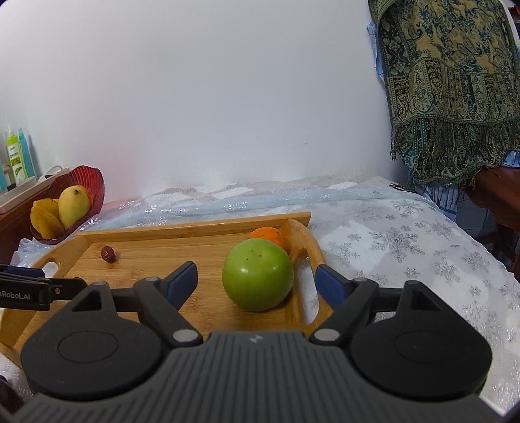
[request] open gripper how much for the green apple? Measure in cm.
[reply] 5.6 centimeters
